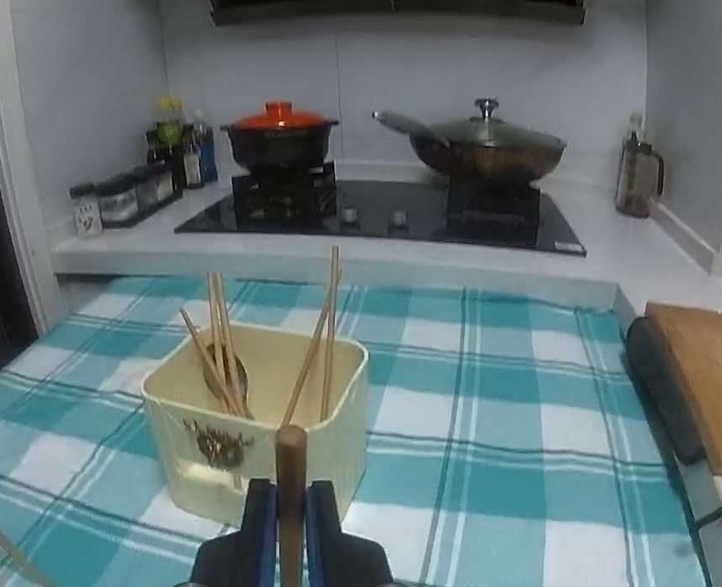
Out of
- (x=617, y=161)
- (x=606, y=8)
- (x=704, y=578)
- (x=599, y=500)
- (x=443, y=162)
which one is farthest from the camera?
(x=617, y=161)

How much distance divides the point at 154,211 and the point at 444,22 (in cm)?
81.8

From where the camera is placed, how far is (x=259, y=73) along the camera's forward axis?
4.124 feet

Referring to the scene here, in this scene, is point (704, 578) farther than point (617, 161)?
No

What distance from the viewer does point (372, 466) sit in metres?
0.467

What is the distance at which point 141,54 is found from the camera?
3.759 ft

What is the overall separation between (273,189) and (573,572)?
89.1cm

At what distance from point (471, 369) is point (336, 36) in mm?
946

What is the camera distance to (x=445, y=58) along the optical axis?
1167 millimetres

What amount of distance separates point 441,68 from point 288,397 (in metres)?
0.995

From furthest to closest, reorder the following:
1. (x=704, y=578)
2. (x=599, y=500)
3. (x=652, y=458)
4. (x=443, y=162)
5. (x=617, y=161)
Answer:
1. (x=617, y=161)
2. (x=443, y=162)
3. (x=652, y=458)
4. (x=599, y=500)
5. (x=704, y=578)

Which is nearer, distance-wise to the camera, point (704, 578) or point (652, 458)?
point (704, 578)

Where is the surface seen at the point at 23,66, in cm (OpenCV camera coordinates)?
(-60.8, -45.5, 76.1)

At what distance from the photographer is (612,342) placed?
677 mm

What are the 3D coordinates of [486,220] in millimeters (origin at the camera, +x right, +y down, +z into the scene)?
(241, -142, 970)

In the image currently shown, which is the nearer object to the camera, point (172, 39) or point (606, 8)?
point (606, 8)

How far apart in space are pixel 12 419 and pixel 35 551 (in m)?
0.227

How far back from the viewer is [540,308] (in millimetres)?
753

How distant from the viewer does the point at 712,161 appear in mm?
774

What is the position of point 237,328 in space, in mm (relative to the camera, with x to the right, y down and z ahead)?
(-111, 31, 462)

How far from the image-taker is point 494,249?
2.741 feet

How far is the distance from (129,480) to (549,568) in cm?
38.6

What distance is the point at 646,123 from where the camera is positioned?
43.43 inches
